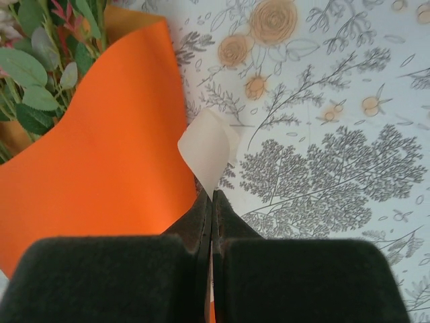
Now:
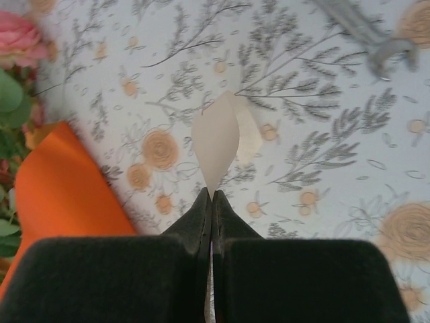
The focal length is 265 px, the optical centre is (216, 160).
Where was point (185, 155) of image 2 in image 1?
[305, 31]
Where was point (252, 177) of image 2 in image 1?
[383, 66]
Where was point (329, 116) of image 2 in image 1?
out of view
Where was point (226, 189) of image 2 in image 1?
[344, 77]
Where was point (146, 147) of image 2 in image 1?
[256, 15]
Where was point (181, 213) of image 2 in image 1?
[275, 101]
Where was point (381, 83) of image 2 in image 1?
out of view
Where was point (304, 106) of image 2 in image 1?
out of view
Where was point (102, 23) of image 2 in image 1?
out of view
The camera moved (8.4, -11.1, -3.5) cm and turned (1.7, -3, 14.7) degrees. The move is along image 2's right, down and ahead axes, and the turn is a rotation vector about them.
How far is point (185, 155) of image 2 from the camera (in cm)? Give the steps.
Same point in image 1: (305, 31)
Lens distortion: small
Without the rotation = (305, 31) rotated by (-1.7, 3, -14.7) degrees = (284, 19)
Parallax in y = 19 − 155 = -136 px
Pixels from centre = 19 − 160 = -141 px
Depth = (focal length × move down − pixels from centre × move ahead) / parallax = (265 × (-11.1) − (-141) × (-3.5)) / (-136) = (-2941.5 − 493.5) / (-136) = -3435 / (-136) = 25.3 cm
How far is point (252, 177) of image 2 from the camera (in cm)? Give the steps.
Same point in image 1: (383, 66)
Lens distortion: small
Without the rotation = (383, 66) rotated by (-1.7, 3, -14.7) degrees = (371, 30)
Parallax in y = 30 − 177 = -147 px
Pixels from centre = 30 − 160 = -130 px
Depth = (focal length × move down − pixels from centre × move ahead) / parallax = (265 × (-11.1) − (-130) × (-3.5)) / (-147) = (-2941.5 − 455) / (-147) = -3396.5 / (-147) = 23.1 cm
